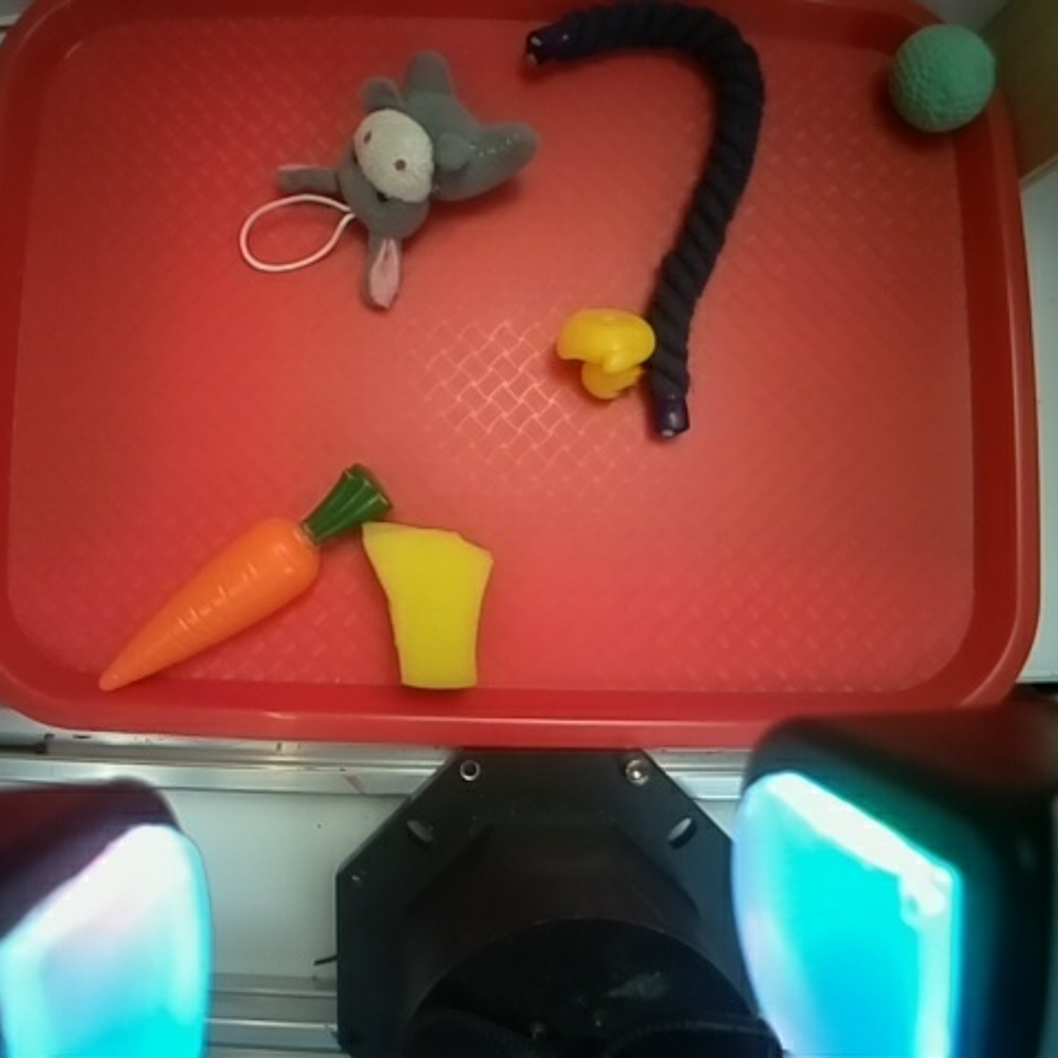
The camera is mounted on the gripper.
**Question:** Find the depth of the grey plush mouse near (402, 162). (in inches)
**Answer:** 10.2

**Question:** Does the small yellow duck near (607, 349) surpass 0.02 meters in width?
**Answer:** Yep

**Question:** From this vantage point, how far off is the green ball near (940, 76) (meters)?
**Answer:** 0.279

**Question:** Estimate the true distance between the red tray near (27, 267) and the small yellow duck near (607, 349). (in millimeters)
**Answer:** 240

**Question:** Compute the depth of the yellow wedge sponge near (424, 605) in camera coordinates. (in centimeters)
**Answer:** 25.6

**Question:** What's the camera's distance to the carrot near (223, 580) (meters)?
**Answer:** 0.260

